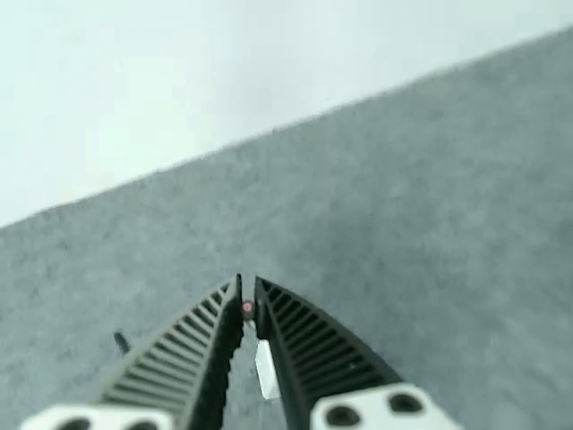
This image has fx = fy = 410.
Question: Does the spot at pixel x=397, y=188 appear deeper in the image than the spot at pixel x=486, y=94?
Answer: No

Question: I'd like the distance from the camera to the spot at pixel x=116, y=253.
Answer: 34.1 cm

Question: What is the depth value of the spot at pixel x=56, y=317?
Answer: 31.9 cm

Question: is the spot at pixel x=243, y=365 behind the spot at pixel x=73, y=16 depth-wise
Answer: No

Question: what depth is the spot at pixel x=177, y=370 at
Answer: 8.6 cm

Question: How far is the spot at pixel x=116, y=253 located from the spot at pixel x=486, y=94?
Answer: 38.0 cm

